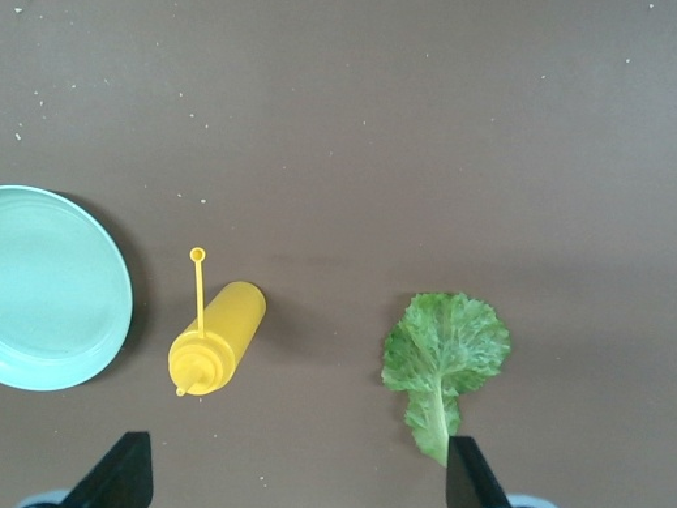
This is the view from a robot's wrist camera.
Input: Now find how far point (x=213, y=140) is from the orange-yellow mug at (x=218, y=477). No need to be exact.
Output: no orange-yellow mug in this image
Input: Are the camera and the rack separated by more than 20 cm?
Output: not in frame
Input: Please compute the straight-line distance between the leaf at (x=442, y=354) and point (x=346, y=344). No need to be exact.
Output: approx. 9 cm
